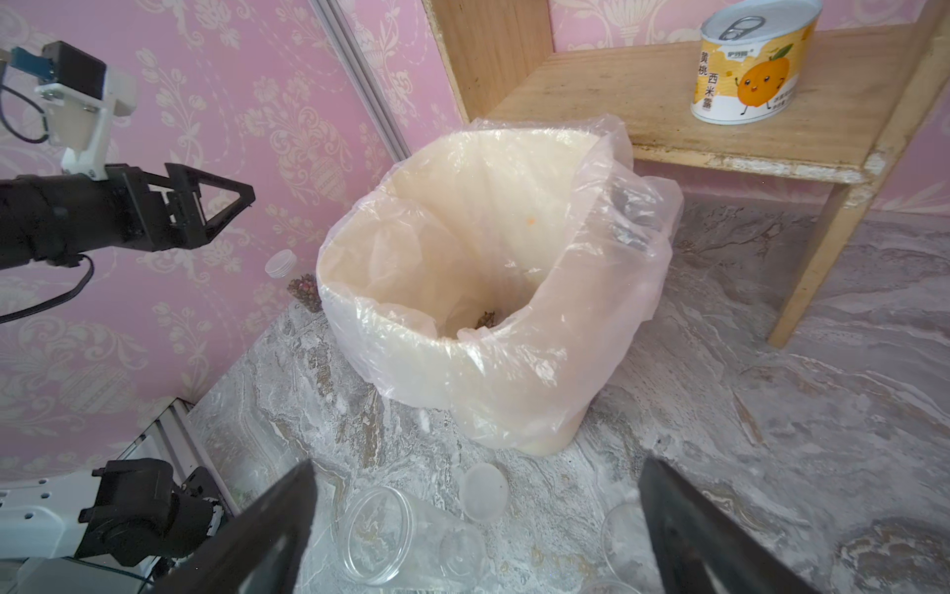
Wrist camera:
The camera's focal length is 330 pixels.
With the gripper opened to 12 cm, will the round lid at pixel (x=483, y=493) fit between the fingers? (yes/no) Yes.
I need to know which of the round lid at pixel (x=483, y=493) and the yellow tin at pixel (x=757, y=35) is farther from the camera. The round lid.
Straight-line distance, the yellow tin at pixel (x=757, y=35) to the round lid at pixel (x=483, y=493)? 18.2 in.
